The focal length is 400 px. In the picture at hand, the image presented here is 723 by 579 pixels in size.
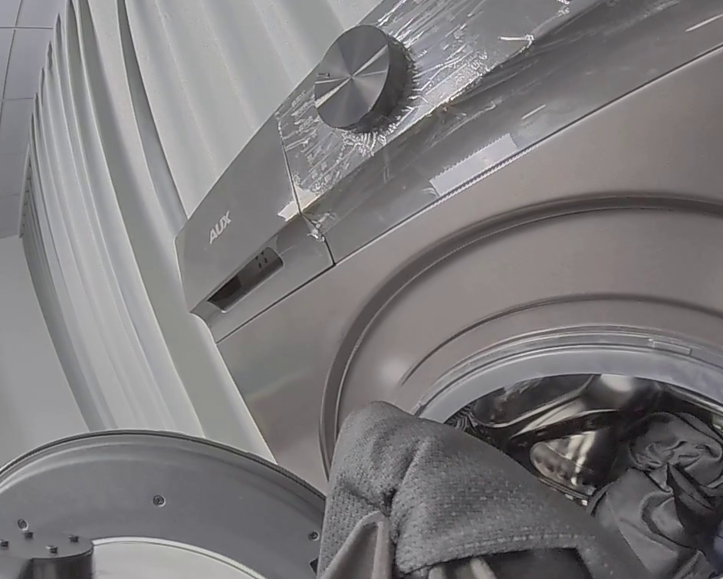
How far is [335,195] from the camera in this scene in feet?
0.80

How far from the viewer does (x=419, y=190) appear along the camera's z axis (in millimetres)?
212

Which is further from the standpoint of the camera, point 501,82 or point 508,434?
point 508,434

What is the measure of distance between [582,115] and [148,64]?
5.152 ft

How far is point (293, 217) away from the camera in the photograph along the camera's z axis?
0.27 m

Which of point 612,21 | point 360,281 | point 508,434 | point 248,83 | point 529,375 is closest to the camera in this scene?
point 612,21

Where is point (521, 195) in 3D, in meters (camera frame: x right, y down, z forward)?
(0.076, -0.046, 0.180)

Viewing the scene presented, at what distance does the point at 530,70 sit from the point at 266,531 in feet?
1.18

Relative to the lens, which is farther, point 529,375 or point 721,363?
point 529,375

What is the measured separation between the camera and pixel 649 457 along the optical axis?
35.3cm

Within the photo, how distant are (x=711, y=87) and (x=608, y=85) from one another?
0.04 metres

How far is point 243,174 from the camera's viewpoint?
30.8cm

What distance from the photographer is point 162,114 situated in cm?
122.7

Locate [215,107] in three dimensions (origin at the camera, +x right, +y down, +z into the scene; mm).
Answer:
(-416, -512, 1050)

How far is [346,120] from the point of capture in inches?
8.19

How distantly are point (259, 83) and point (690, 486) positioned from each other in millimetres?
1120

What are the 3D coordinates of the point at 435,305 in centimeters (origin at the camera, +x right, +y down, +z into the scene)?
(4.5, 1.0, 24.0)

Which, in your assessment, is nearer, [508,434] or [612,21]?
[612,21]

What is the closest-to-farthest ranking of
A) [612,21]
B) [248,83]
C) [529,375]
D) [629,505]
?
[612,21] < [529,375] < [629,505] < [248,83]

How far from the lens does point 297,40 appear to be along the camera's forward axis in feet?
2.64

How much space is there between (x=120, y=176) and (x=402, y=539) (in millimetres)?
1686

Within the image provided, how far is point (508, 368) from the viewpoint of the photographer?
0.691 feet

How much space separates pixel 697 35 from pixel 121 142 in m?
1.76
